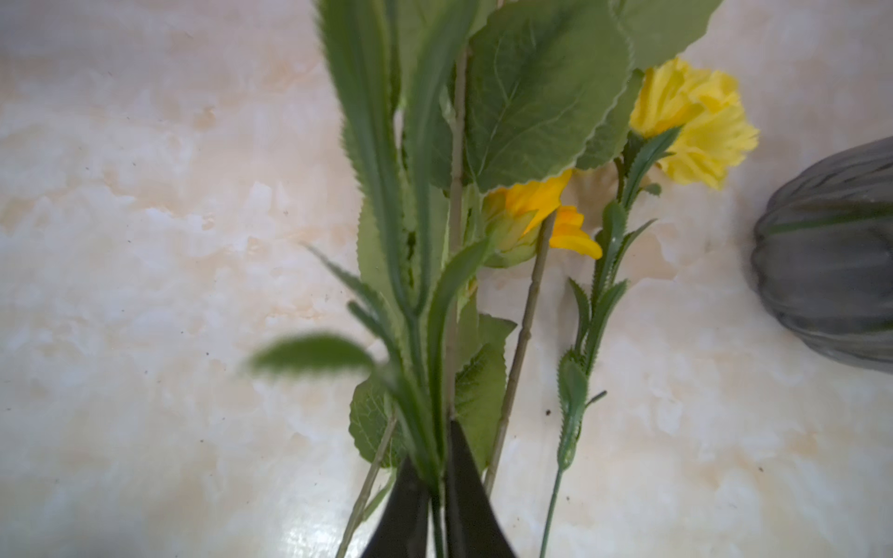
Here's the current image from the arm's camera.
Judging by the wrist camera, the tool tip reaches alignment with the yellow pompom flower seen at (689,97) by moving up.
Judging by the wrist camera, the tool tip reaches alignment with the stem seen at (550,219) by moving up.
To be in line with the yellow pompom flower seen at (689,97), the fingertips should slide 4.2 inches to the right.
In the left-right direction, the stem seen at (550,219) is displaced from the claw by 1.8 inches to the right.
In camera coordinates, the stem seen at (550,219) has a depth of 5.0 inches.
